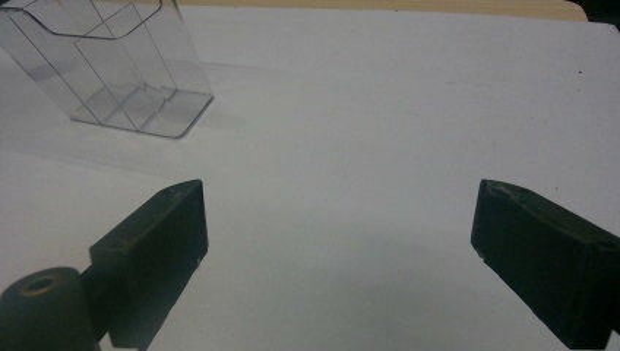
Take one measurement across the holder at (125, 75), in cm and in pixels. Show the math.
True size ≈ 13.4 cm
Opposite edges: (22, 69), (202, 69)
Size in pixels = 202 − 22 = 180 px
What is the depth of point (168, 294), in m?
0.07
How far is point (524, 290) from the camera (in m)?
0.07
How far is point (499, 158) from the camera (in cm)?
20.9
